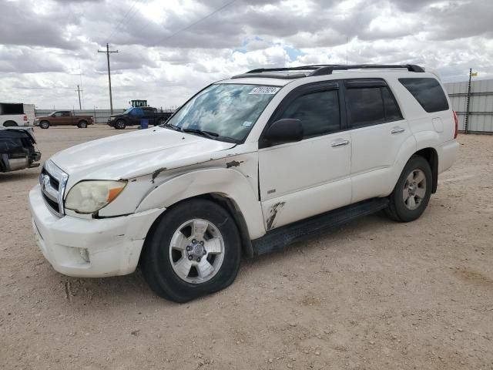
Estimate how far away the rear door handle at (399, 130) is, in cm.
473.6
